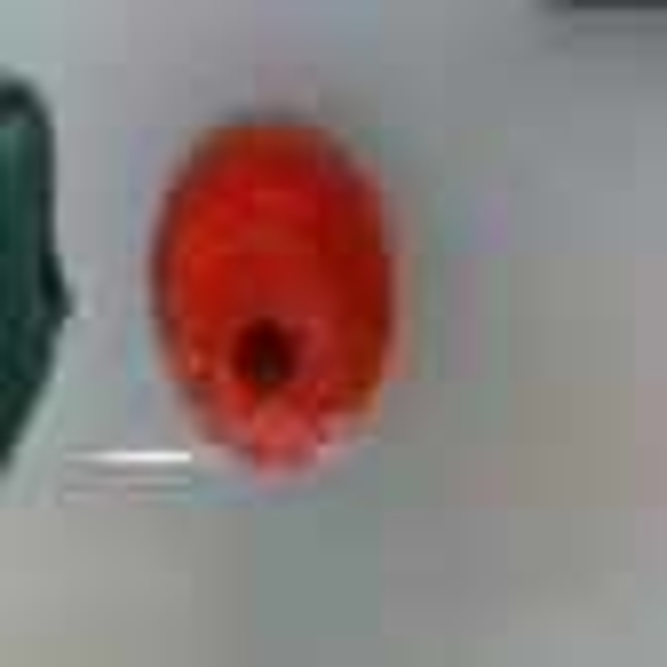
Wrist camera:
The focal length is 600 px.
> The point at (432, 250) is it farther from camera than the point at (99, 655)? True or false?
False
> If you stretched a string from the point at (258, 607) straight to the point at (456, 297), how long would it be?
About 9.4in
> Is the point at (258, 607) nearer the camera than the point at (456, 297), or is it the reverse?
The point at (456, 297)
